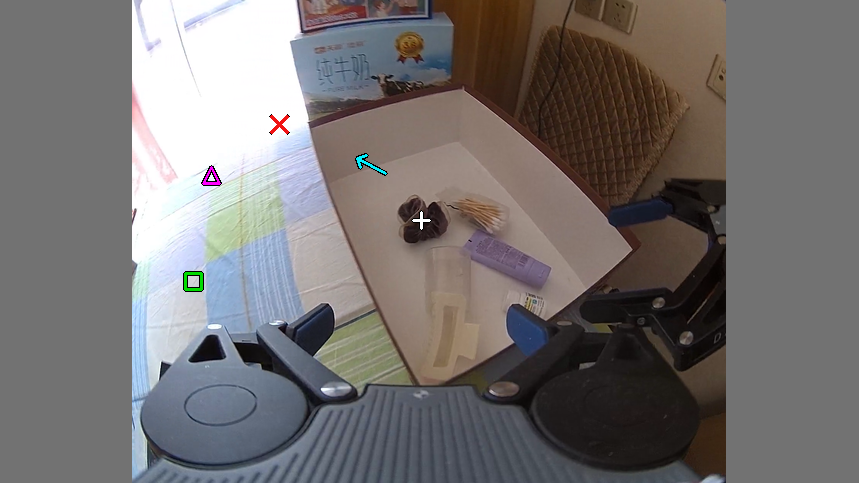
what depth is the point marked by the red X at 0.532 meters
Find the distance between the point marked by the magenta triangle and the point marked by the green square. 0.247 meters
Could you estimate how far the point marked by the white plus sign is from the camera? 0.325 meters
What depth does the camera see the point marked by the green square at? 0.313 meters
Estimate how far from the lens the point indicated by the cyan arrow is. 0.405 meters
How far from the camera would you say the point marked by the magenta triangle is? 0.440 meters
